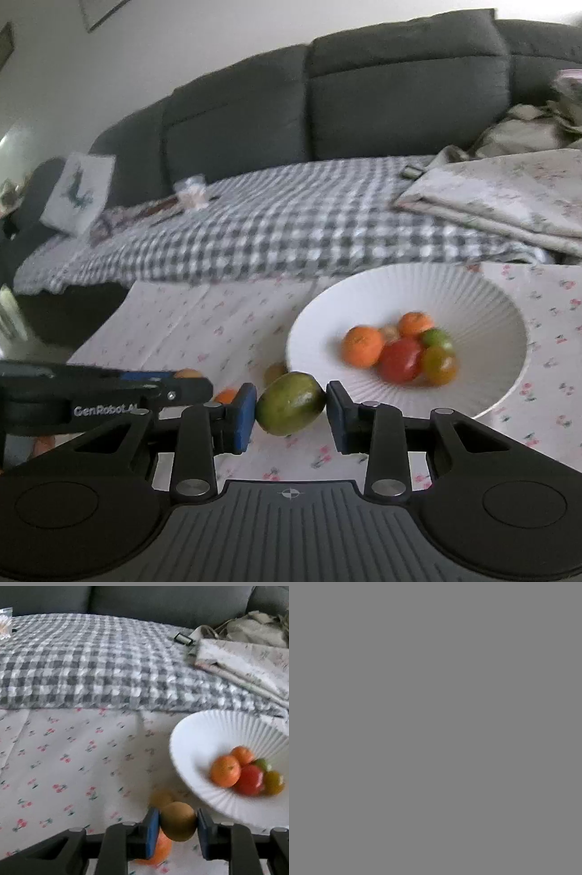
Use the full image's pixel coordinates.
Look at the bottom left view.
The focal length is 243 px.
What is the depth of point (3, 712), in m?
0.326
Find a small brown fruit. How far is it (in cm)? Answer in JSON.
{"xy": [161, 798], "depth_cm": 25.5}
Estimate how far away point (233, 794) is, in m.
0.292
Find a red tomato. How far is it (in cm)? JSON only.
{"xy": [250, 780], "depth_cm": 28.9}
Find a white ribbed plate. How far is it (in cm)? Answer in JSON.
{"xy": [214, 729], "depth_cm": 35.7}
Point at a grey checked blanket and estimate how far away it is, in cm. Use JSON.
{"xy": [68, 664], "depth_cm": 36.6}
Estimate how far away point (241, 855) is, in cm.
7.7
